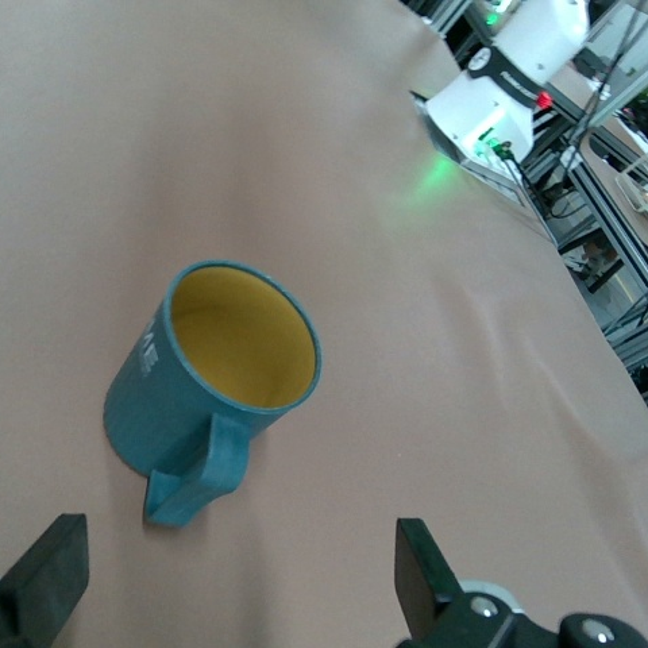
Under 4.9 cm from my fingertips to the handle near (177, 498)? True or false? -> false
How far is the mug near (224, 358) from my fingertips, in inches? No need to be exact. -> 5
